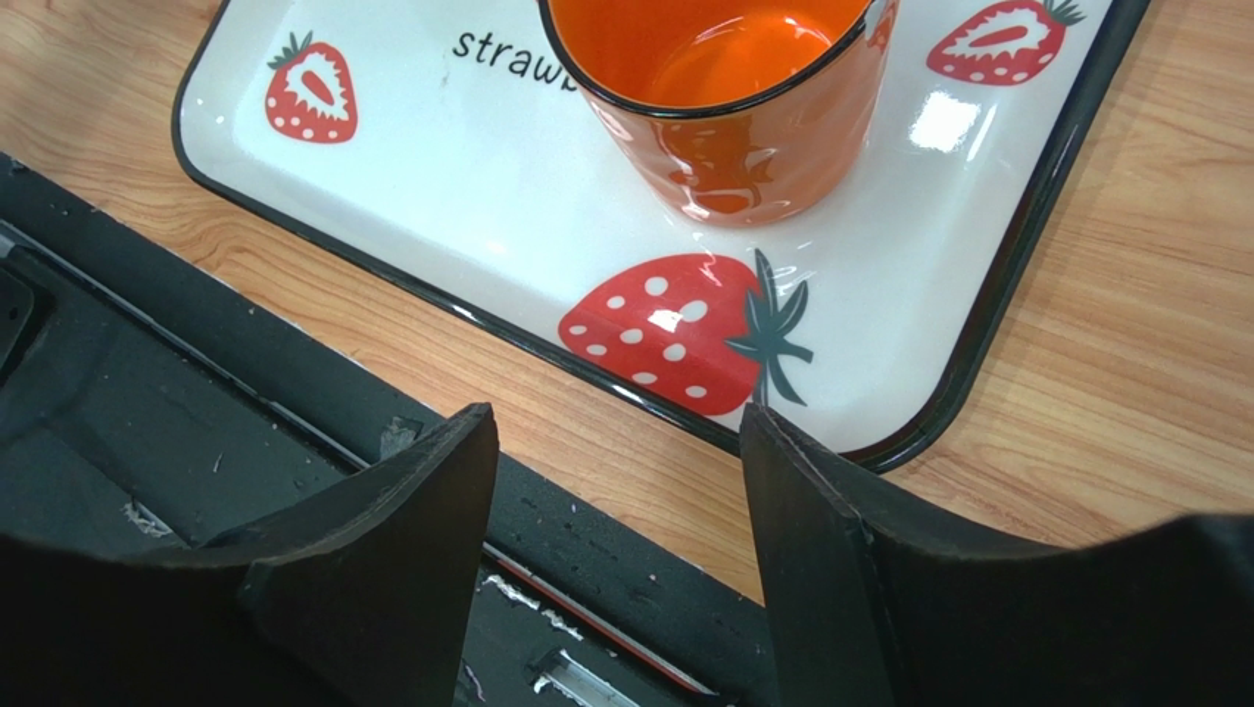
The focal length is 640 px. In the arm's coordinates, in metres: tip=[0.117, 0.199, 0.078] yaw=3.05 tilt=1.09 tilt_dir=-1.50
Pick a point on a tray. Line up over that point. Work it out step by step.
Tray: at (451, 176)
Going straight down, the gripper lands at: (681, 438)
Gap right in the picture ≈ -0.093 m
Gap up in the picture ≈ 0.108 m
Picture right, in the arm's axes = (cos(yaw), sin(yaw)) = (cos(3.05), sin(3.05)) = (-0.996, 0.091)
Picture up, in the arm's axes = (-sin(yaw), cos(yaw)) = (-0.091, -0.996)
Move = gap right × picture right + gap up × picture up = -0.093 × (-0.996, 0.091) + 0.108 × (-0.091, -0.996) = (0.083, -0.116) m
Goal = tip + move = (0.117, 0.199) + (0.083, -0.116) = (0.200, 0.083) m
Distance to move = √(0.083² + (-0.116)²) = 0.143 m
Already lined up (within 0.02 m)? 0.143 ≥ 0.02, so no
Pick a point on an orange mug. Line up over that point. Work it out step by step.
Orange mug: at (702, 125)
Going straight down, the gripper lands at: (681, 438)
Gap right in the picture ≈ 0.024 m
Gap up in the picture ≈ 0.065 m
Picture right, in the arm's axes = (cos(yaw), sin(yaw)) = (cos(3.05), sin(3.05)) = (-0.996, 0.091)
Picture up, in the arm's axes = (-sin(yaw), cos(yaw)) = (-0.091, -0.996)
Move = gap right × picture right + gap up × picture up = 0.024 × (-0.996, 0.091) + 0.065 × (-0.091, -0.996) = (-0.030, -0.063) m
Goal = tip + move = (0.117, 0.199) + (-0.030, -0.063) = (0.087, 0.136) m
Distance to move = √((-0.030)² + (-0.063)²) = 0.070 m
Already lined up (within 0.02 m)? 0.070 ≥ 0.02, so no
